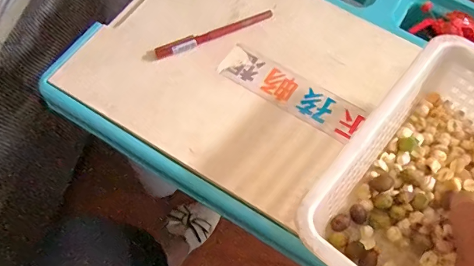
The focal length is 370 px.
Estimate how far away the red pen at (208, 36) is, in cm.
46.6
